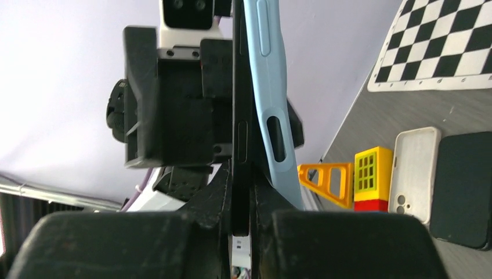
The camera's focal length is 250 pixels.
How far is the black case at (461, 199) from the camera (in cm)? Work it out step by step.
Physical span ~ 14.6 cm
Endpoints: (459, 244), (465, 134)
Span in the image = sqrt((465 - 459)**2 + (244 - 134)**2) = 110 px
Depth = focal length * physical span / span in the image = 250 * 14.6 / 110 = 33.2 cm
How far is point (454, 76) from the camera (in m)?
0.383
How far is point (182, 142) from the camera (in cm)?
18.3
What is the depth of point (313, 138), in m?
0.765
